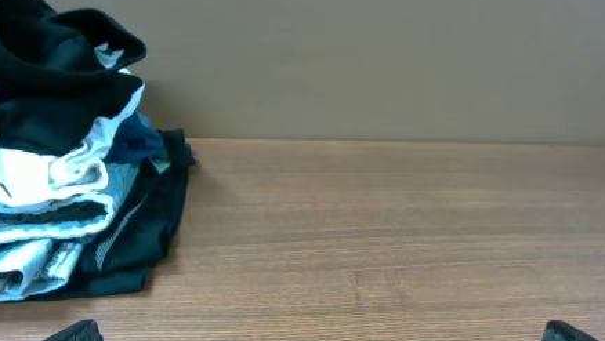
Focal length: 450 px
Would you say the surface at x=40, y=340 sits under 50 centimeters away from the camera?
Yes.
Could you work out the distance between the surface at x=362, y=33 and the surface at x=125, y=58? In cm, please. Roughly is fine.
29 centimeters.
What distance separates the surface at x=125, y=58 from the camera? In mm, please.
425 millimeters.
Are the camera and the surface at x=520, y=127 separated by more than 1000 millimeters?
No.
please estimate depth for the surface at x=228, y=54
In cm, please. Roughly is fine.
58 centimeters.
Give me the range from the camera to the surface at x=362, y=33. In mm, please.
572 millimeters.
